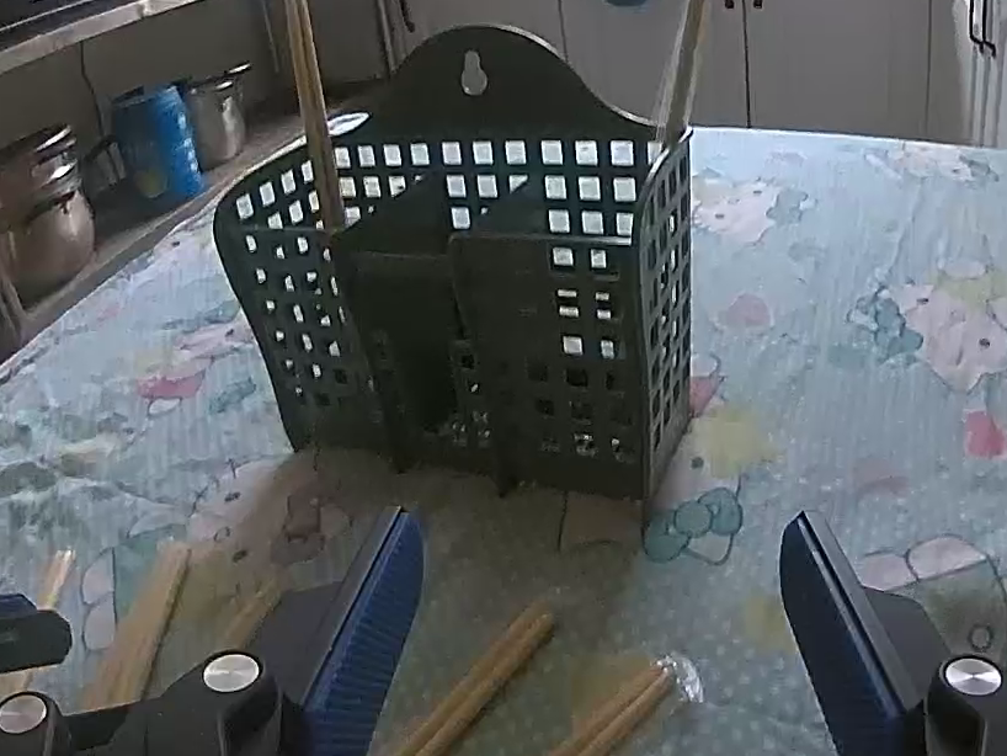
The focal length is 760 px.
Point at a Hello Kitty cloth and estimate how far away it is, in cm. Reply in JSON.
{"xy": [966, 355], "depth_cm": 32.8}
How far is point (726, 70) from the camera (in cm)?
157.5
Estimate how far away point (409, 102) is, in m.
0.30
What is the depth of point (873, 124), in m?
1.56
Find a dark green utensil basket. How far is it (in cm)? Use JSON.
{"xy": [495, 315], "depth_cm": 24.8}
